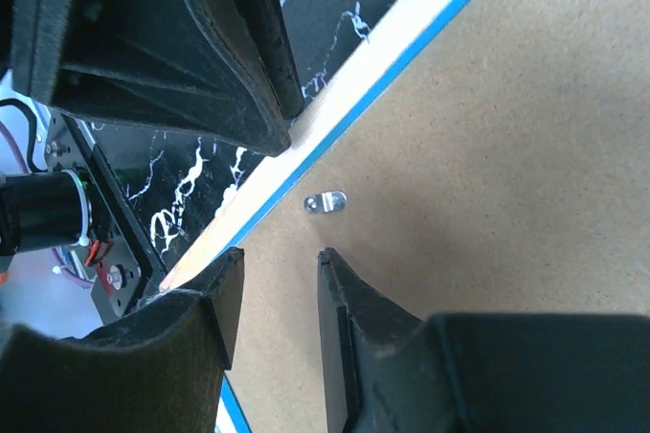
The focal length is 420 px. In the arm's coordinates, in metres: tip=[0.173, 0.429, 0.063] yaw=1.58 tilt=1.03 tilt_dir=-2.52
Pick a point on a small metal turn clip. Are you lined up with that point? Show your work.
Small metal turn clip: at (326, 202)
Going straight down, the gripper lands at: (331, 244)
Offset right in the image ≈ 0.000 m
Offset up in the image ≈ 0.018 m
Image right, in the arm's axes = (cos(yaw), sin(yaw)) = (cos(1.58), sin(1.58)) = (-0.009, 1.000)
Image up, in the arm's axes = (-sin(yaw), cos(yaw)) = (-1.000, -0.009)
Move = offset right × image right + offset up × image up = 0.000 × (-0.009, 1.000) + 0.018 × (-1.000, -0.009) = (-0.018, 0.000) m
Goal = tip + move = (0.173, 0.429) + (-0.018, 0.000) = (0.155, 0.429) m
Length of the move = √((-0.018)² + 0.000²) = 0.018 m
Lined up (within 0.02 m)? 0.018 < 0.02, so yes
